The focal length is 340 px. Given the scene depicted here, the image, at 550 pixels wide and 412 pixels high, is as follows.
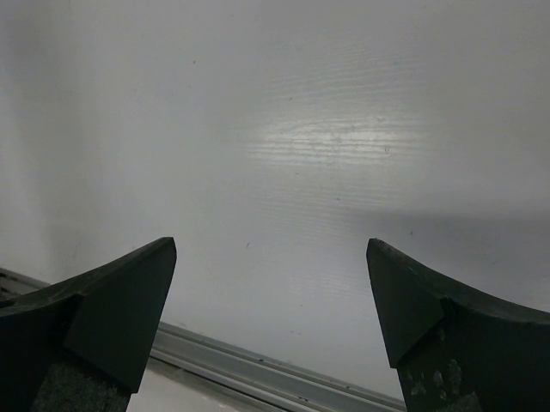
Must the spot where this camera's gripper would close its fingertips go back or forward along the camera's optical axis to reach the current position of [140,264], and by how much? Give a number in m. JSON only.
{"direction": "back", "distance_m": 0.035}

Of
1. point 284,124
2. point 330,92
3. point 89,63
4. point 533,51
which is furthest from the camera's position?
point 89,63

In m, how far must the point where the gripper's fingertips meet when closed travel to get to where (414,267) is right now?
0.06

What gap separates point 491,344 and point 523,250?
18.9 cm

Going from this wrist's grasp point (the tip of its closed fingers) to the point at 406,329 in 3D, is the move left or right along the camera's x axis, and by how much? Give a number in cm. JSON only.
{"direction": "right", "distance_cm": 4.4}

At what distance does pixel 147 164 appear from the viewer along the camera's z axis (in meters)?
0.37

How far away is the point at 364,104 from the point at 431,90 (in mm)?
46

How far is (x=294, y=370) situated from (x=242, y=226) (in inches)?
5.64

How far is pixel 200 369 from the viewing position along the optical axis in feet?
1.25

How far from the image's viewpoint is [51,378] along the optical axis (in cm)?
7.2

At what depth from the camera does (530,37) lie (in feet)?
0.64

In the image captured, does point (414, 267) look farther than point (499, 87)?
No

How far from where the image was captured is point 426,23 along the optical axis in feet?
0.72

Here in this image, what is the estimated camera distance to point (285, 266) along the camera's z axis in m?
0.30

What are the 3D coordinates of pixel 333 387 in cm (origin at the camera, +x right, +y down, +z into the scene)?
(4.5, 16.3, 29.7)

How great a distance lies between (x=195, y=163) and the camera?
333 millimetres

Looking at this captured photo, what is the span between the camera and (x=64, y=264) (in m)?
0.48

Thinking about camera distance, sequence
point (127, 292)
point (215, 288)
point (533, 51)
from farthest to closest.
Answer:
point (215, 288) > point (533, 51) > point (127, 292)

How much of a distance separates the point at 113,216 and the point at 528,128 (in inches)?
16.34

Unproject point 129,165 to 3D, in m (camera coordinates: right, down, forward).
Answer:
(-0.174, -0.044, 0.381)

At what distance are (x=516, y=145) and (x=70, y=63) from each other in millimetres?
472

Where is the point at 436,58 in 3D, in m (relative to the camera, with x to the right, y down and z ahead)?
(0.101, -0.096, 0.220)

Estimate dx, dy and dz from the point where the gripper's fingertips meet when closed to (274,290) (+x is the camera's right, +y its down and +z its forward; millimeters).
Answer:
(-2, 60, 159)

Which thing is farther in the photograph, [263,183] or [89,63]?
[89,63]

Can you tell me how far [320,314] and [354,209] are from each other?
0.321ft

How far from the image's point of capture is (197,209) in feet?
1.12

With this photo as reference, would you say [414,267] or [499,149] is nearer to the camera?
[414,267]
